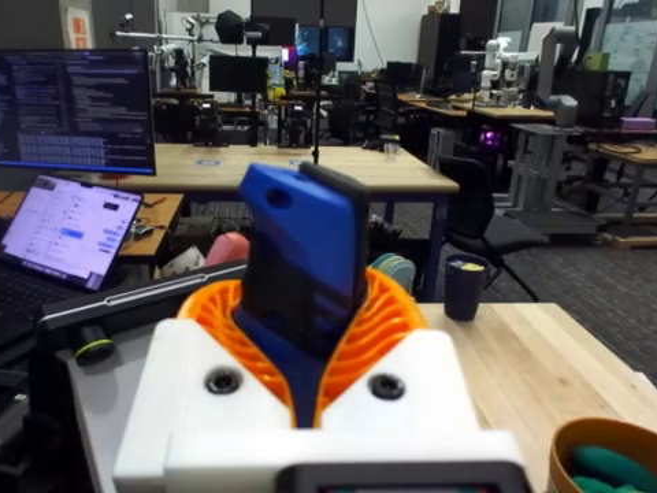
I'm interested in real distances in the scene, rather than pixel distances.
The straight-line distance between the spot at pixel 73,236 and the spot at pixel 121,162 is 0.55m.
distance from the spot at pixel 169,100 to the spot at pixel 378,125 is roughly 2.71m
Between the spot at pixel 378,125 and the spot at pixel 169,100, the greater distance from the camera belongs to the spot at pixel 378,125.
